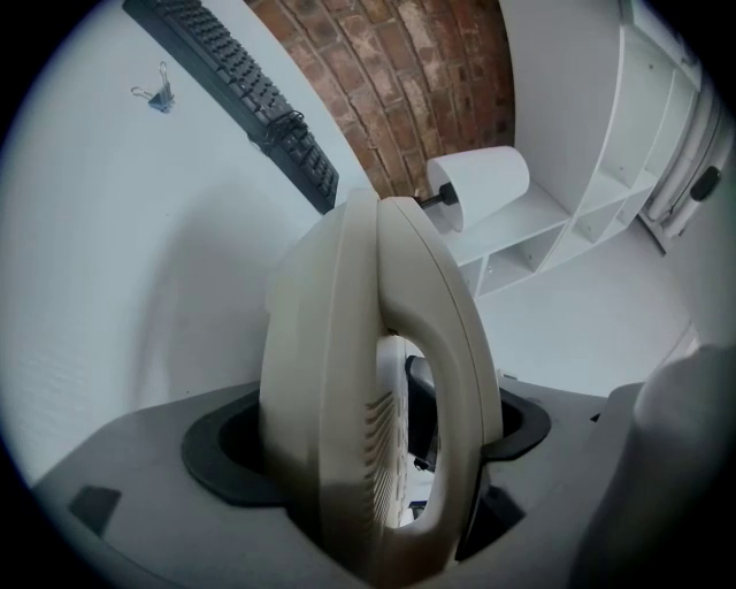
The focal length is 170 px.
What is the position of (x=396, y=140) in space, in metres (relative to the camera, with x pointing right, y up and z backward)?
(0.062, 0.390, -0.353)

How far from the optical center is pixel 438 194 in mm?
316

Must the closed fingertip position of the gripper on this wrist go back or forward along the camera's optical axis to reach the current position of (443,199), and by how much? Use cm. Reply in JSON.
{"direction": "forward", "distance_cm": 20.8}

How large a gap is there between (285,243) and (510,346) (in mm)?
866

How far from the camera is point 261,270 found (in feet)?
0.42

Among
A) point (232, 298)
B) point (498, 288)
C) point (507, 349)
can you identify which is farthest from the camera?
point (507, 349)

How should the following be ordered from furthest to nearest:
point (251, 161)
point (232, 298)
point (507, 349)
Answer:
point (507, 349) > point (251, 161) > point (232, 298)

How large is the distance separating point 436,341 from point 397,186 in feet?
1.75

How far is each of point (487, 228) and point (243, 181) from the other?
0.44m

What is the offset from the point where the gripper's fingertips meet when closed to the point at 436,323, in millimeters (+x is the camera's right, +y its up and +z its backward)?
(17, 42, 45)

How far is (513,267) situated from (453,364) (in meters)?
0.67

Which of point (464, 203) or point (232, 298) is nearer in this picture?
point (232, 298)

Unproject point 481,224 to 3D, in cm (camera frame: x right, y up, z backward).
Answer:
(25.1, 16.2, -34.6)

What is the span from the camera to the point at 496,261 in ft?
1.82

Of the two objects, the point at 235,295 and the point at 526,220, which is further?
the point at 526,220

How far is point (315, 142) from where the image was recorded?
0.24m

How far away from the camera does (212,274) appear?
8.9 cm

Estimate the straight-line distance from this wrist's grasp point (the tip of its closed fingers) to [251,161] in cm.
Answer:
23.5

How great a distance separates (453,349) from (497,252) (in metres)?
0.69

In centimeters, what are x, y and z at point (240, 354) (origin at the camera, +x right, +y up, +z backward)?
(-8.5, -3.9, -9.5)

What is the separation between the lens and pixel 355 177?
1.147ft

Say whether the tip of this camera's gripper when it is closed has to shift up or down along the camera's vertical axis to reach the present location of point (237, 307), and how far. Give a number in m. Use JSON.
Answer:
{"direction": "up", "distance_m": 0.045}

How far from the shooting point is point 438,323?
0.214 ft

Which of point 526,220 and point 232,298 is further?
point 526,220

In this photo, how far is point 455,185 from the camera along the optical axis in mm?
240

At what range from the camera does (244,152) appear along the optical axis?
4.91 inches

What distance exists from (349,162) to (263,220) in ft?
0.93
